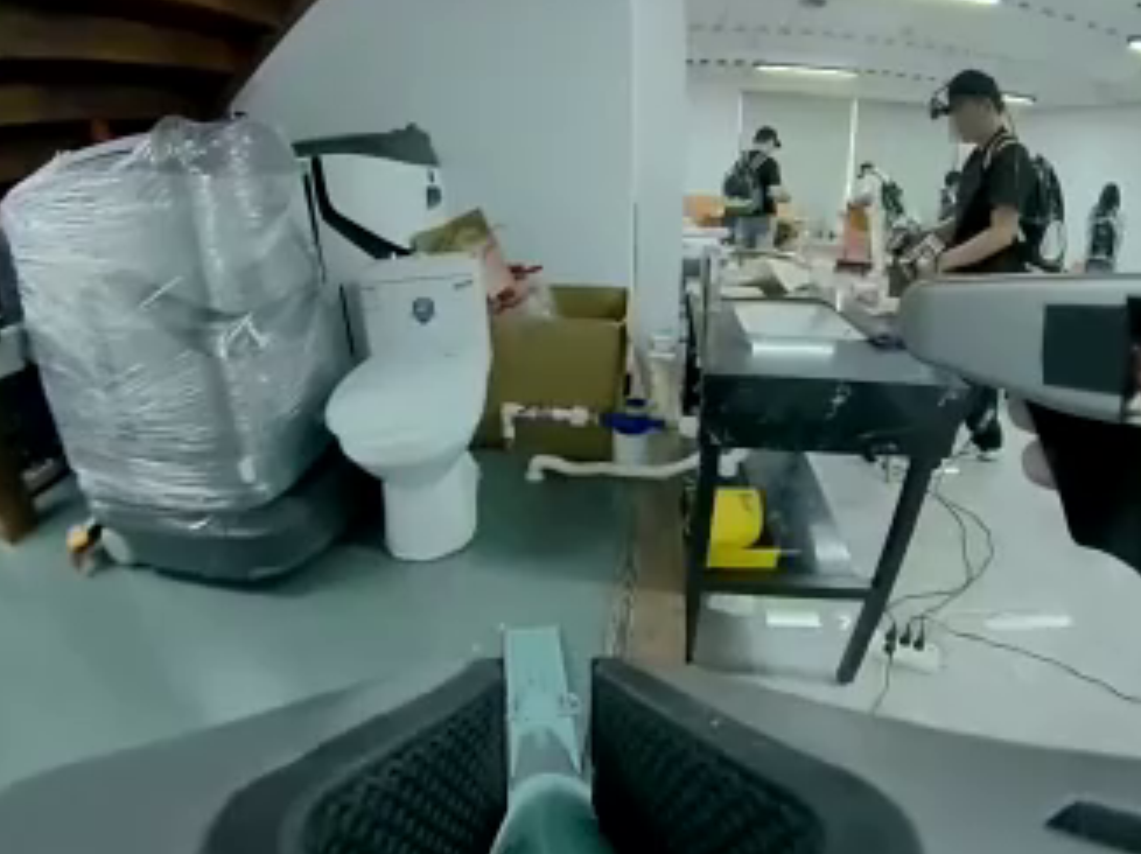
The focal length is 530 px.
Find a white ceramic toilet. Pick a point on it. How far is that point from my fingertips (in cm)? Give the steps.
Where the fingertips would meet: pixel (577, 657), depth ≈ 11.0 cm
White ceramic toilet: pixel (407, 411), depth ≈ 124.6 cm
Forward = object depth - fingertip depth = 124.6 - 11.0 = 113.6 cm
Right of the fingertips ≈ -32.7 cm
Down from the fingertips ≈ -6.1 cm
Total distance = √(forward² + right² + down²) = √(113.6² + (-32.7)² + (-6.1)²) = 118.4 cm
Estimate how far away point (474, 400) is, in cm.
138.8
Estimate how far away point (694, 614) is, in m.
1.249
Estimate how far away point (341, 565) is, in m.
1.424
